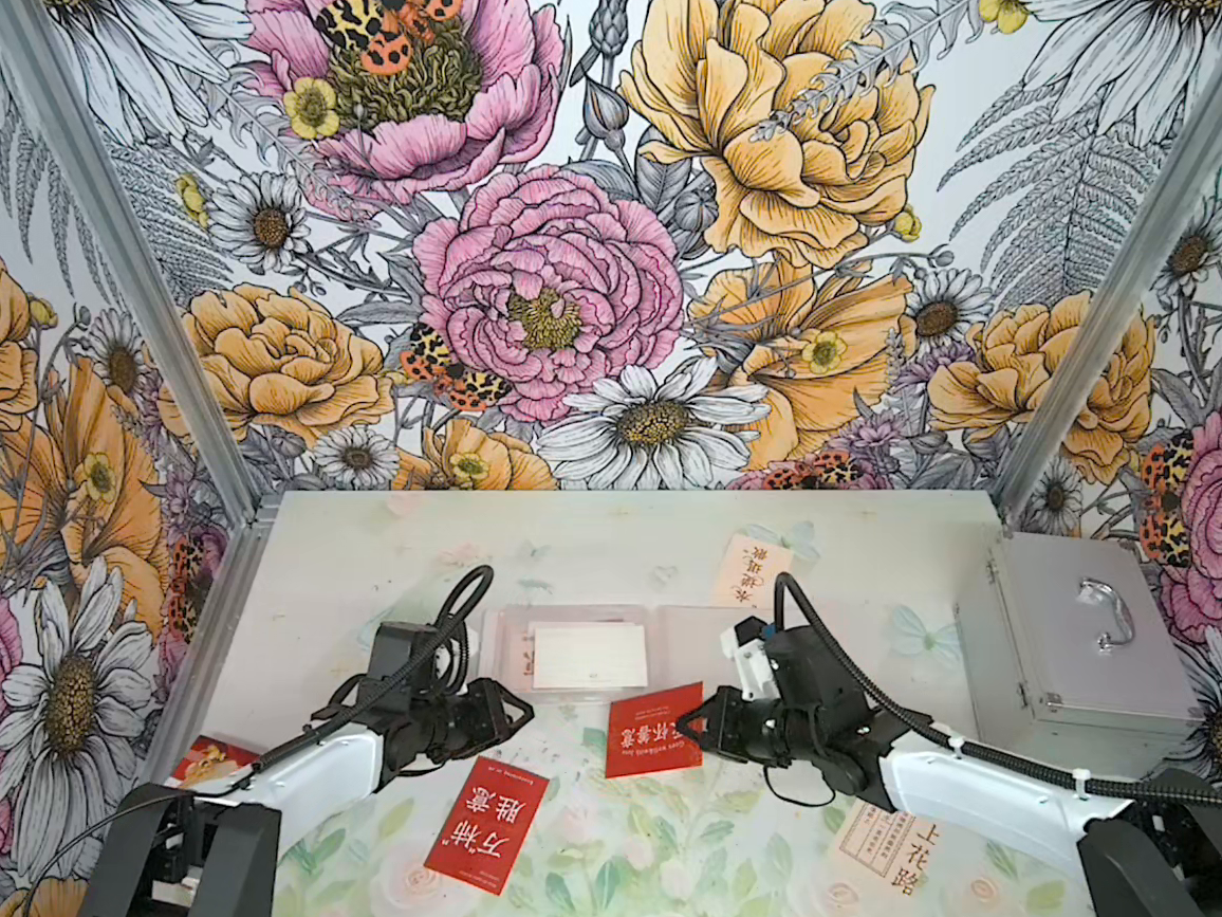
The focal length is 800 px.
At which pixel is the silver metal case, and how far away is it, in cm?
(1095, 622), 91.4 cm
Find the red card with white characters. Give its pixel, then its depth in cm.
(482, 838), 89.9 cm
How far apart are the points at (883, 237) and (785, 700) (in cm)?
59.2
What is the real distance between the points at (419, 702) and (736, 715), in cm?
31.1
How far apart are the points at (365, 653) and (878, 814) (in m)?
0.667
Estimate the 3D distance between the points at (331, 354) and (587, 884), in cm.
75.1
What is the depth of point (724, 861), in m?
0.889
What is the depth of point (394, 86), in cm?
83.9
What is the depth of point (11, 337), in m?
0.777
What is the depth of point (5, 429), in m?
0.770
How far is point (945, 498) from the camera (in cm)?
127.0
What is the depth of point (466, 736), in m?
0.814
